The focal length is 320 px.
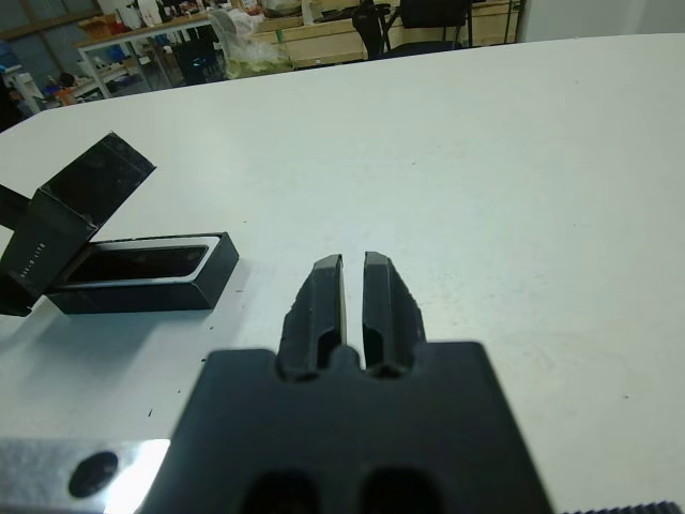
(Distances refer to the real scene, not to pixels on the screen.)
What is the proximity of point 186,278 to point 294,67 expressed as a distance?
2897 mm

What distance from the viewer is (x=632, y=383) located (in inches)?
5.05

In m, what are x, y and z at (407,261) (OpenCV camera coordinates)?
(0.033, -0.008, 0.197)

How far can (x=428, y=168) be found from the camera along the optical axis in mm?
276

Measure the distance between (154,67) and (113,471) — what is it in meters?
5.010

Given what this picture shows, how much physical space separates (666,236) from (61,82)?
5210 millimetres

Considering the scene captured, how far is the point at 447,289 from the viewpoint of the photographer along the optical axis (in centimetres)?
17.7

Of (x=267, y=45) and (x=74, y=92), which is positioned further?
(x=74, y=92)

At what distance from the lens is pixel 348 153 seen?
31.9cm

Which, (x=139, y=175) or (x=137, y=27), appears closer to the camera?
(x=139, y=175)

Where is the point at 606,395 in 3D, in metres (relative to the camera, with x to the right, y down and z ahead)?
(0.102, 0.049, 0.127)

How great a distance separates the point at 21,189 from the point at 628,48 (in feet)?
2.787

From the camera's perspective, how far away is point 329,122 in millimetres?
390

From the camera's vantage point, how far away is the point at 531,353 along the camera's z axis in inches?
5.66

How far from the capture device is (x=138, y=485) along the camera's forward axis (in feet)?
0.409

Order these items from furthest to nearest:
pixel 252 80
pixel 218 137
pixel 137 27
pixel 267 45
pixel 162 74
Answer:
pixel 162 74, pixel 137 27, pixel 267 45, pixel 252 80, pixel 218 137

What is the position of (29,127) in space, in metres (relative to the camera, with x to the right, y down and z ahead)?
(-0.650, -0.294, 0.611)

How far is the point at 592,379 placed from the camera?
5.20 inches

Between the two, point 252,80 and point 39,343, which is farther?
point 252,80

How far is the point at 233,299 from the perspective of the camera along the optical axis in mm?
195

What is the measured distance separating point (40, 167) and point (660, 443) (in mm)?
666

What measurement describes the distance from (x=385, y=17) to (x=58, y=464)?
2.755 metres

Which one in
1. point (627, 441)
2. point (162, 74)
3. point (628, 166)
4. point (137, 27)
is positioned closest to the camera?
point (627, 441)
